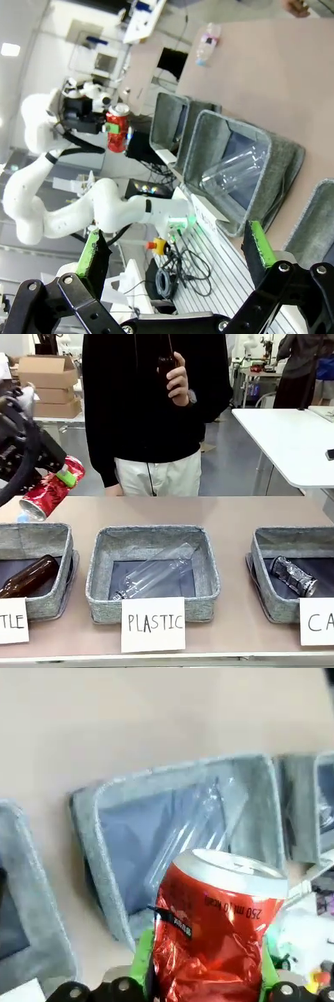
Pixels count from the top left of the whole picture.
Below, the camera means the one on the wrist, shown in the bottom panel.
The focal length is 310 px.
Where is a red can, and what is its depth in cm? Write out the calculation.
Position in the image: (214, 943)
Opposite edges: (154, 942), (261, 967)
Size in the image = √((261 - 154)² + (967 - 942)²) = 110 px
True size ≈ 4.3 cm
Distance = focal length × true size / size in the image = 310 × 4.3 / 110 = 12.1 cm
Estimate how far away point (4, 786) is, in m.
0.331
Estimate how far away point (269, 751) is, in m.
0.569
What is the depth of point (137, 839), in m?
0.430
